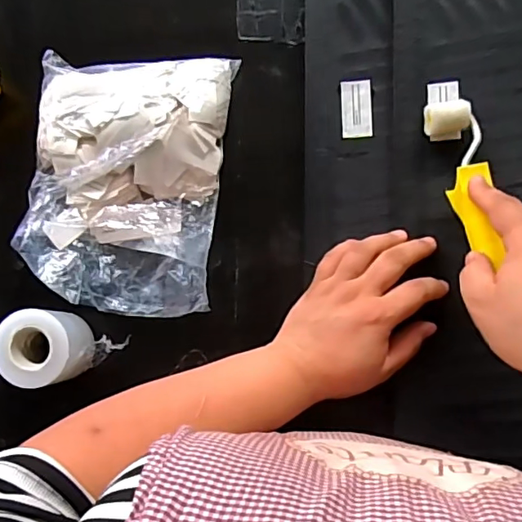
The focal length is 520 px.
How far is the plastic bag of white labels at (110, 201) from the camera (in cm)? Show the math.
Edges: (139, 62), (109, 313)
True span ≈ 21.8 cm
Span in pixels = √((139 - 109)² + (313 - 62)²) = 253 px
Distance from the camera = focal length × true span / span in pixels = 520 × 21.8 / 253 = 44.8 cm
